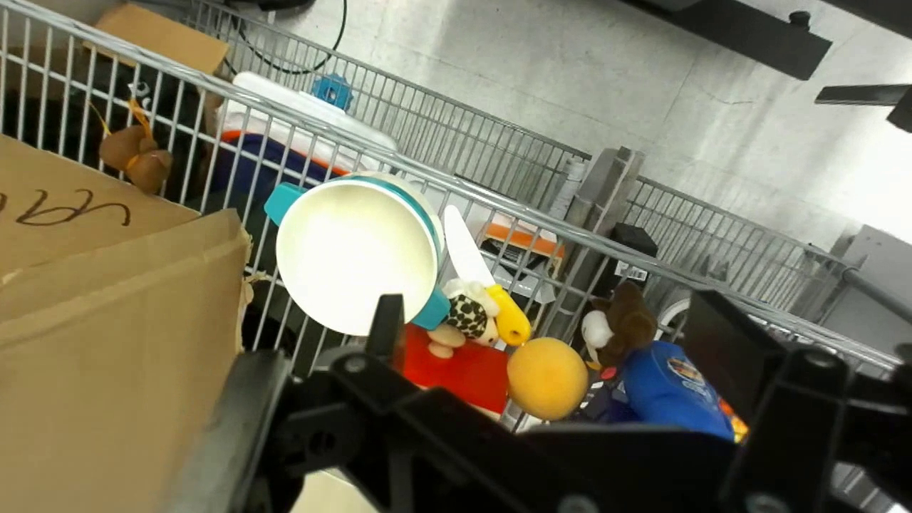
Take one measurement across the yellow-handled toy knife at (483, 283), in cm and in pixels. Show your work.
Real size ≈ 12.4 cm
Opposite edges: (443, 220), (522, 343)
Apparent size = √((522 − 443)² + (343 − 220)²) = 146 px
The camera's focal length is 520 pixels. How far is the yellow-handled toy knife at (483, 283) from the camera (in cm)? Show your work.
Distance from the camera = focal length × real size ÷ apparent size = 520 × 12.4 ÷ 146 = 44.2 cm
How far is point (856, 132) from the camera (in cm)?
102.0
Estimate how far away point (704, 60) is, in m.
1.02
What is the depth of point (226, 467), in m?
0.08
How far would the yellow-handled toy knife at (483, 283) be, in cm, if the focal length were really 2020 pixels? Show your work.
Distance from the camera = focal length × real size ÷ apparent size = 2020 × 12.4 ÷ 146 = 171.6 cm
